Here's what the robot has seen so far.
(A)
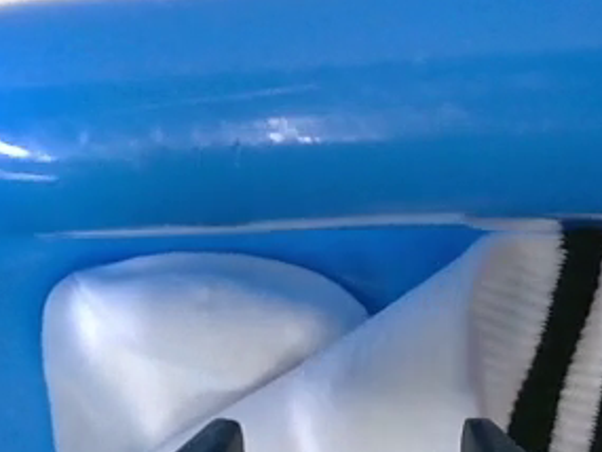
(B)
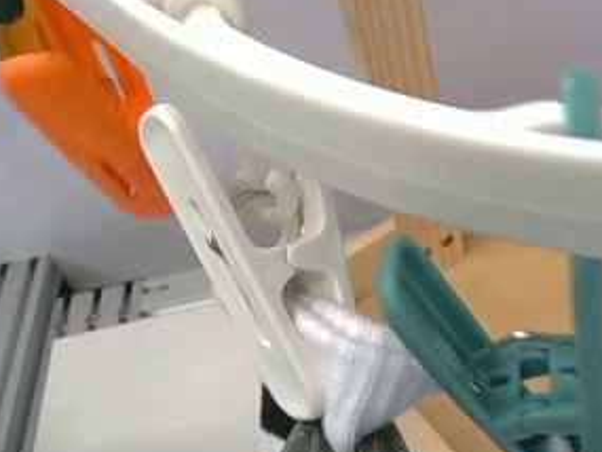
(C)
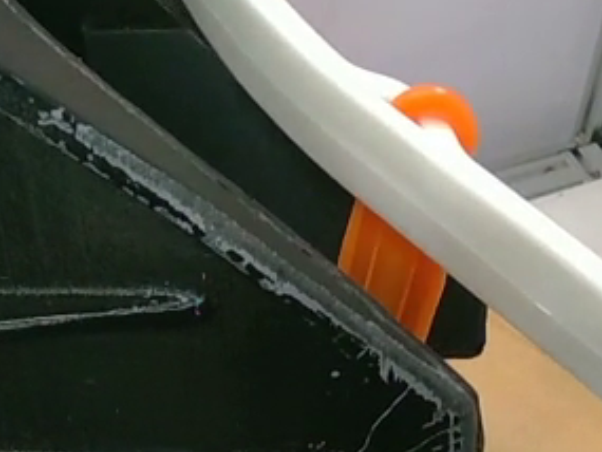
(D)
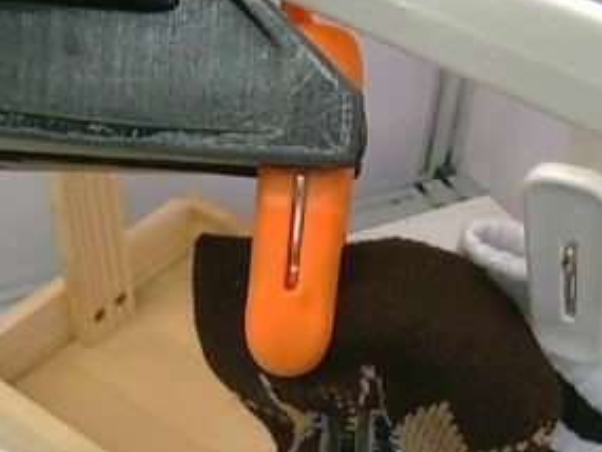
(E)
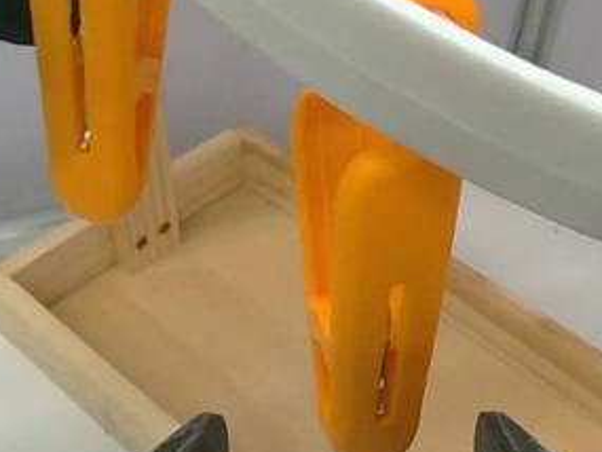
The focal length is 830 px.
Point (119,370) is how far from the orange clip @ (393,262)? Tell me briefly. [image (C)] Approximately 3.8 cm.
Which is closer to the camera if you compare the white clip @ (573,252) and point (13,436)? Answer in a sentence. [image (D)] That would be the white clip @ (573,252).
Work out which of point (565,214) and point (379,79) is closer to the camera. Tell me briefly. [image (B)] Closer: point (565,214)
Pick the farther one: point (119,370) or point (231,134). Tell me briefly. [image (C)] Farther: point (231,134)
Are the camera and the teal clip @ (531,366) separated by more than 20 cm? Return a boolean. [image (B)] False
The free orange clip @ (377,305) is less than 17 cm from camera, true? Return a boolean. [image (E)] True
